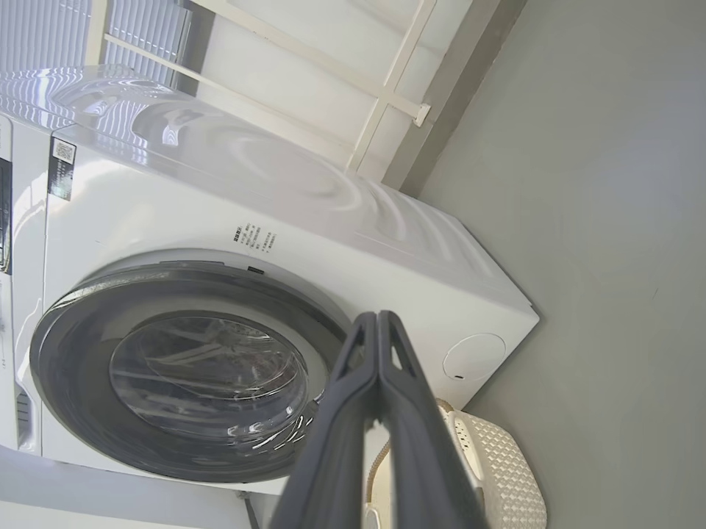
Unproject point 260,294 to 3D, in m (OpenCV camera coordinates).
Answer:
(-0.094, 0.030, 0.372)

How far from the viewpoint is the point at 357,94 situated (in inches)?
39.97

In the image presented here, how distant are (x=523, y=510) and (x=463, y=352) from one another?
19.1cm

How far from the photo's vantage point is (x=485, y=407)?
55.6 cm

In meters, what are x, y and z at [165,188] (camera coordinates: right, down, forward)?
(-0.180, -0.073, 0.349)

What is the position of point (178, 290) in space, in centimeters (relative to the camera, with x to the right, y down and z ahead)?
(-17.4, 2.6, 36.2)

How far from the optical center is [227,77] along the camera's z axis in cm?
97.8

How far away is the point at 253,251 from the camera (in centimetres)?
38.6

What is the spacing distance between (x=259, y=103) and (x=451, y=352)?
870 mm

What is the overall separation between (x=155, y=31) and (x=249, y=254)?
2.831 feet

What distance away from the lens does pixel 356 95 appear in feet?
3.337

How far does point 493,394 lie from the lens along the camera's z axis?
1.793ft

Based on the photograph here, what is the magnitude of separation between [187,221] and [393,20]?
0.863 metres

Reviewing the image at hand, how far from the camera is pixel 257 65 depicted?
0.965 meters

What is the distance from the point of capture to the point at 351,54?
3.147 feet

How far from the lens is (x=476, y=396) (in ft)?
1.888
